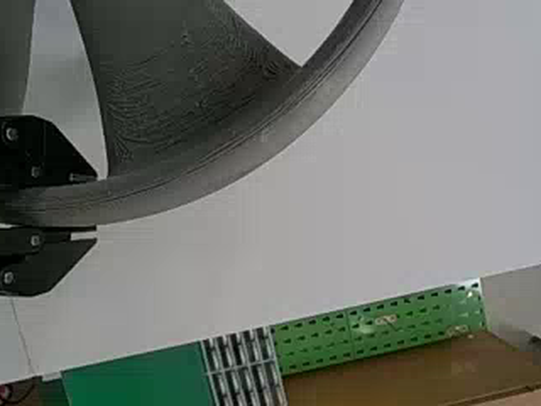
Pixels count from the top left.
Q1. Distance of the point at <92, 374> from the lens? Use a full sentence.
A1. From the viewpoint of this photo, the point at <92, 374> is 433 mm away.

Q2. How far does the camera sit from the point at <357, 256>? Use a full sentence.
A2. The range from the camera to the point at <357, 256> is 379 mm.

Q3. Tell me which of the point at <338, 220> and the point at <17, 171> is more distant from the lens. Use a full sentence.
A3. Comparing the point at <17, 171> and the point at <338, 220>, the more distant object is the point at <338, 220>.

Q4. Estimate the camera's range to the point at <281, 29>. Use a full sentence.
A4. The point at <281, 29> appears at a camera distance of 349 mm.

